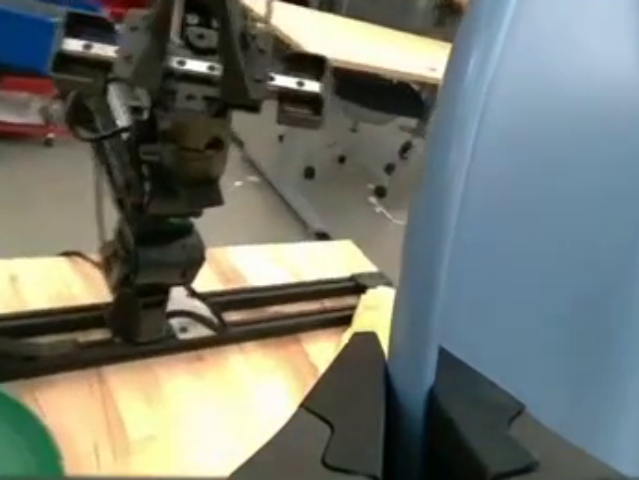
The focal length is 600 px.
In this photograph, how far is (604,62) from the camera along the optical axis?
13.8cm

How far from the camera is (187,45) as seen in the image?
0.393 meters

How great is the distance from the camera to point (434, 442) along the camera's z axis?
76mm

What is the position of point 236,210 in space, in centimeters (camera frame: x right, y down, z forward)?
(-34.3, -12.3, 249.9)

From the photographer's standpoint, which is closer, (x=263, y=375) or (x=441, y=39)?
(x=263, y=375)

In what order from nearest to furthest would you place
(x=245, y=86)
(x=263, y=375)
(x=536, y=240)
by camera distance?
1. (x=536, y=240)
2. (x=245, y=86)
3. (x=263, y=375)

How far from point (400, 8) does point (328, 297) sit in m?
2.746

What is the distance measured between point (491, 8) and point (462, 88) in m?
0.013

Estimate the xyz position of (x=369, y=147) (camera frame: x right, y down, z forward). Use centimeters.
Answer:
(30.0, -54.6, 352.4)

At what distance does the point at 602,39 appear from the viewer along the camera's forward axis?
0.136 metres

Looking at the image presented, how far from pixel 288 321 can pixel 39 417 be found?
30.4cm

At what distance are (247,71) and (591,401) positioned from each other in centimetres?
30.4

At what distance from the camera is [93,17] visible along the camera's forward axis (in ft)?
1.327

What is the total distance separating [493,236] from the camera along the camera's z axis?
0.125 metres

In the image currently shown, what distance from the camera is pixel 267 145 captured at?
3.157m

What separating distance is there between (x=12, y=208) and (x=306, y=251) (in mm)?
1484

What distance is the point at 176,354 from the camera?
0.643 m

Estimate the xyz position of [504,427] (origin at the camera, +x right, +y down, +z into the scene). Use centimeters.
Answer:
(2.1, 2.1, 6.7)

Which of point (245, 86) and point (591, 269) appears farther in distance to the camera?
point (245, 86)

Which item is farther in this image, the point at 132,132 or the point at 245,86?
the point at 132,132

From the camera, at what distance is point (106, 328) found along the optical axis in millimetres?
629

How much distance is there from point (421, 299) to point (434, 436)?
0.060ft

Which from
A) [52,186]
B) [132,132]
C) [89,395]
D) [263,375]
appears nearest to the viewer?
[132,132]
